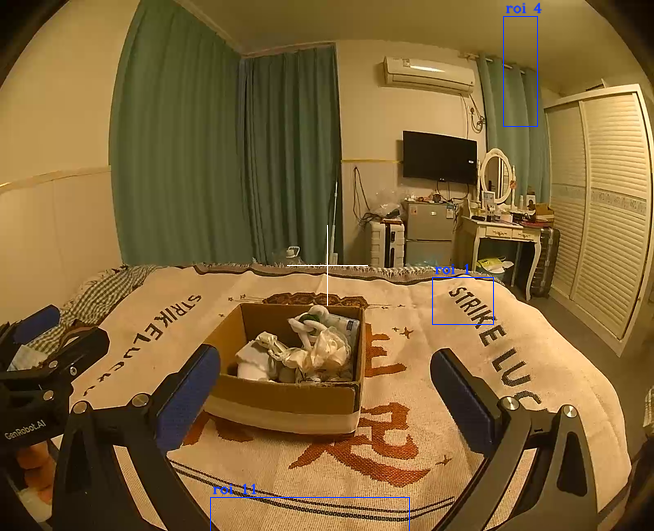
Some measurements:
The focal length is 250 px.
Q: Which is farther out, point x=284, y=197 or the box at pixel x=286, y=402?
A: point x=284, y=197
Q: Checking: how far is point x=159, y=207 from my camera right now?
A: 1.156 metres
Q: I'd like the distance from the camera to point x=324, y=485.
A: 0.215 metres
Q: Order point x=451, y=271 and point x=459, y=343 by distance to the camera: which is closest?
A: point x=459, y=343
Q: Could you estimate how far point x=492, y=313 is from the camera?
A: 0.394 metres
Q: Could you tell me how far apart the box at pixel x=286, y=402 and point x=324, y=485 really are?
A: 0.115 metres
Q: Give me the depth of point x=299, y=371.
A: 0.346 metres
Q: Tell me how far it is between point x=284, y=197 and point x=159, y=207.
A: 1.321 metres
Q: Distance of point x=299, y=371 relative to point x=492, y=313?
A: 0.359 metres
